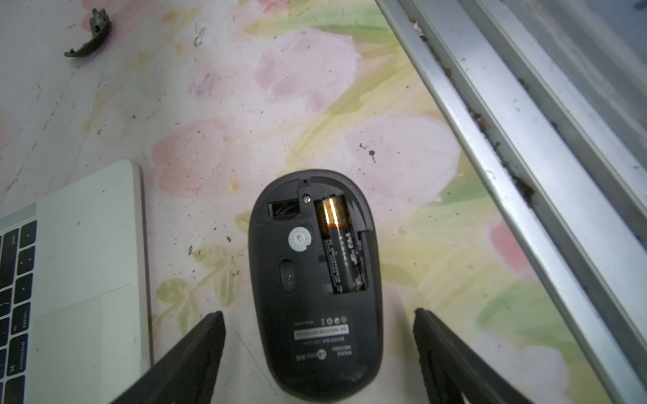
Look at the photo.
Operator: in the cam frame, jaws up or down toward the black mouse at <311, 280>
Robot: Nudge it up.
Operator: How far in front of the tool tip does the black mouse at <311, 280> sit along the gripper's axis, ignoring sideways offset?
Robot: Close to 0.4 inches.
